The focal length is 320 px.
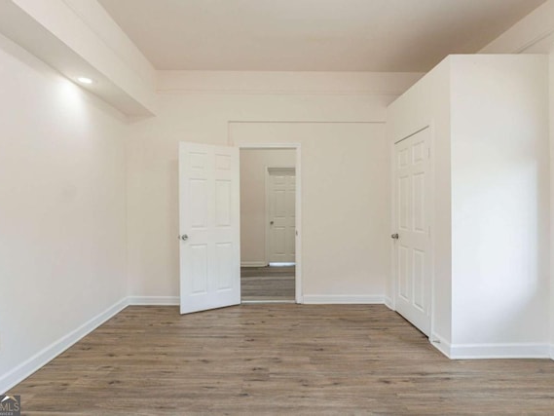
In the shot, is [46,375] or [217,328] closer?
[46,375]

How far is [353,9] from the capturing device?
273cm

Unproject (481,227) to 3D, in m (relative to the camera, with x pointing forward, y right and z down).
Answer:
(2.61, 1.63, 0.16)

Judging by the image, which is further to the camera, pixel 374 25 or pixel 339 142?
pixel 339 142

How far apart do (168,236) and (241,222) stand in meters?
2.76

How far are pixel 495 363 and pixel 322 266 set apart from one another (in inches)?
77.4

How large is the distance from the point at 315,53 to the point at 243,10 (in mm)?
1053

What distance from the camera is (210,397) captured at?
2.05 meters

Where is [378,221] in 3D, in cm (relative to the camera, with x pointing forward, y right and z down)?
(408, 127, 17)

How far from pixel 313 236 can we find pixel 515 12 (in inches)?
112

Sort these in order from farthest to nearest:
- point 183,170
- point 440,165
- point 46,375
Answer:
point 183,170 → point 440,165 → point 46,375

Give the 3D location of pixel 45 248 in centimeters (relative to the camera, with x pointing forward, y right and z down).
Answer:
(247, -180, 32)

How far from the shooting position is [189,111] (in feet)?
13.0

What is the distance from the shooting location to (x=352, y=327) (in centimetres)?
324

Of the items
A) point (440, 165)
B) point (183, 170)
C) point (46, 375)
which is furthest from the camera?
point (183, 170)

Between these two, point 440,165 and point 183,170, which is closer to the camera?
point 440,165

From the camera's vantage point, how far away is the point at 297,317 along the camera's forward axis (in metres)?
3.55

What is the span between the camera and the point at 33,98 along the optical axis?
2.34 m

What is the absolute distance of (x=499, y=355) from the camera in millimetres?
2604

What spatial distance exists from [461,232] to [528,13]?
1980 millimetres

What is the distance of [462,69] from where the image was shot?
8.49ft

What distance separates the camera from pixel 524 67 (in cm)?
260

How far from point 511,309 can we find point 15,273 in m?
3.70
